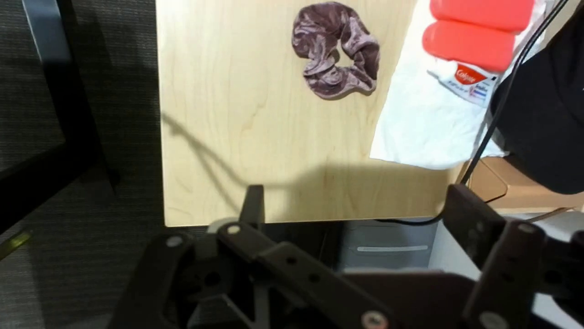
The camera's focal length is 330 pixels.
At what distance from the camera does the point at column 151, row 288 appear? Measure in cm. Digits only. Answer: 8.7
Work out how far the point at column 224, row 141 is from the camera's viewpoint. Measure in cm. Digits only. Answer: 36.2
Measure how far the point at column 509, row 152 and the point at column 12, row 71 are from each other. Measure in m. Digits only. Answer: 1.246
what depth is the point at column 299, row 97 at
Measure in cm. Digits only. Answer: 36.6
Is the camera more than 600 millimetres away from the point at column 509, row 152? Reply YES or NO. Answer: NO
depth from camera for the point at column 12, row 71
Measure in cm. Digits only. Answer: 97.4
